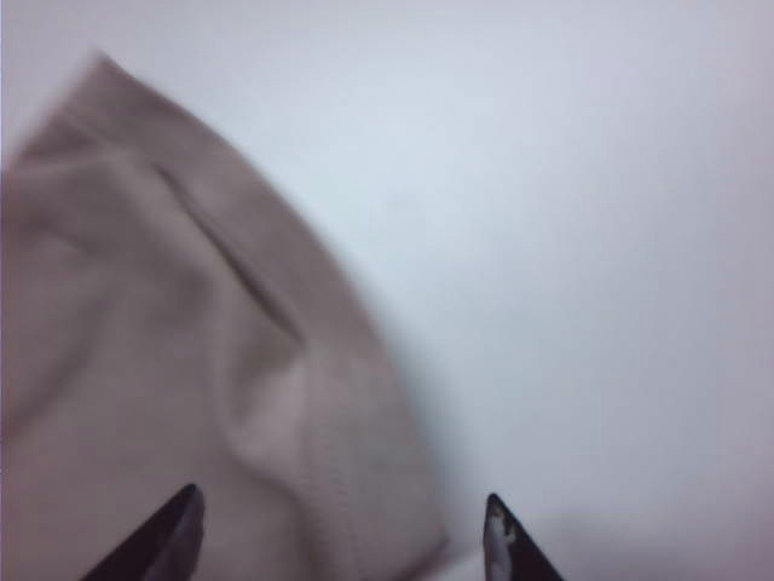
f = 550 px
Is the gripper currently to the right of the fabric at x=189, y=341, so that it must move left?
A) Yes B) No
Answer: A
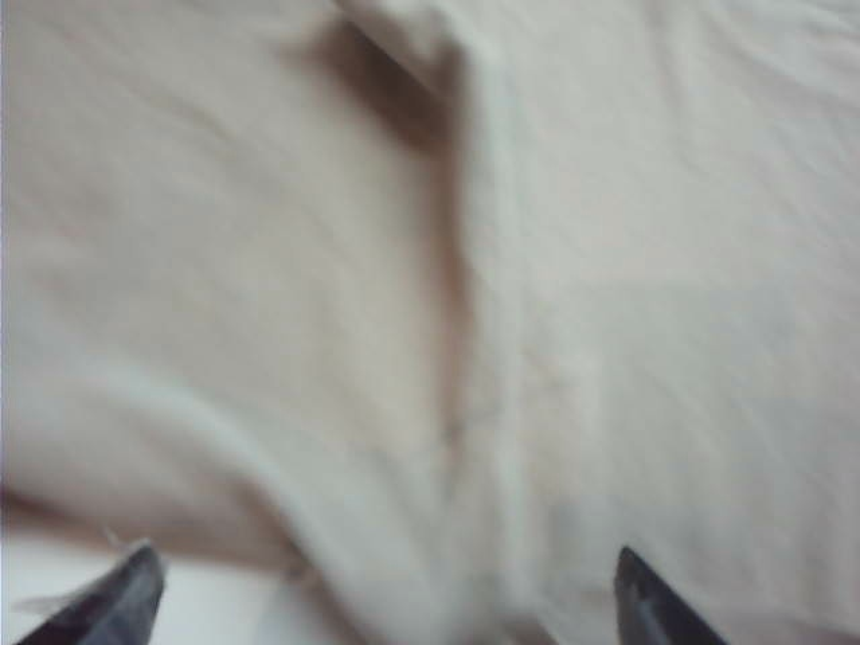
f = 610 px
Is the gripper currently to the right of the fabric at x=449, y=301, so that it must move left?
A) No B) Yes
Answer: A
